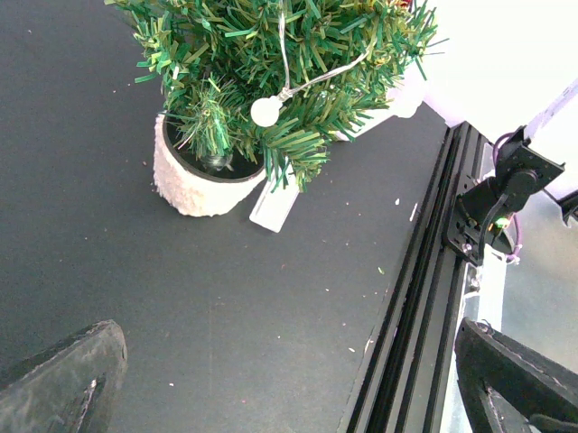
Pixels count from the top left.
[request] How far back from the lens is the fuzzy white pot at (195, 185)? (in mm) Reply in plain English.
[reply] I'd estimate 280 millimeters.
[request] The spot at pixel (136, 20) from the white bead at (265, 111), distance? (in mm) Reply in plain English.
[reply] I'd say 77 millimeters.
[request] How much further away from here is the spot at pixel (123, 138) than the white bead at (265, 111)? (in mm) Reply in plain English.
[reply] The spot at pixel (123, 138) is 155 millimeters farther back.
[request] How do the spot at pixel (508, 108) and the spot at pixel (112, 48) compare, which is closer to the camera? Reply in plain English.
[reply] Pretty sure it's the spot at pixel (112, 48).
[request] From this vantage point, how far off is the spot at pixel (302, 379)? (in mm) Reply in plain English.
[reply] Looks like 310 millimeters.
